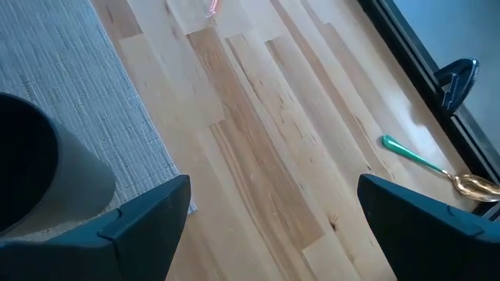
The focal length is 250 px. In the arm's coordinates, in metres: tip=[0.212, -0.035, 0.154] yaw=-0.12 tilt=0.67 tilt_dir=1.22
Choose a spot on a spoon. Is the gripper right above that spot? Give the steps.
Spoon: at (476, 187)
Where the gripper would land: (236, 204)
Error right in the image ≈ 0.327 m
Error up in the image ≈ 0.024 m
Image right, in the arm's axes = (cos(yaw), sin(yaw)) = (cos(-0.12), sin(-0.12)) = (0.993, -0.120)
Image up, in the arm's axes = (-sin(yaw), cos(yaw)) = (0.120, 0.993)
Move = error right × image right + error up × image up = 0.327 × (0.993, -0.120) + 0.024 × (0.120, 0.993) = (0.328, -0.015) m
Goal = tip + move = (0.212, -0.035) + (0.328, -0.015) = (0.540, -0.050) m
Distance to move = √(0.328² + (-0.015)²) = 0.328 m
Lined up (within 0.02 m)? 0.328 ≥ 0.02, so no
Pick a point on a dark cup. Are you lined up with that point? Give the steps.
Dark cup: at (58, 182)
Where the gripper would land: (236, 204)
Error right in the image ≈ -0.106 m
Error up in the image ≈ 0.003 m
Image right, in the arm's axes = (cos(yaw), sin(yaw)) = (cos(-0.12), sin(-0.12)) = (0.993, -0.120)
Image up, in the arm's axes = (-sin(yaw), cos(yaw)) = (0.120, 0.993)
Move = error right × image right + error up × image up = -0.106 × (0.993, -0.120) + 0.003 × (0.120, 0.993) = (-0.105, 0.016) m
Goal = tip + move = (0.212, -0.035) + (-0.105, 0.016) = (0.107, -0.019) m
Distance to move = √((-0.105)² + 0.016²) = 0.106 m
Lined up (within 0.02 m)? 0.106 ≥ 0.02, so no
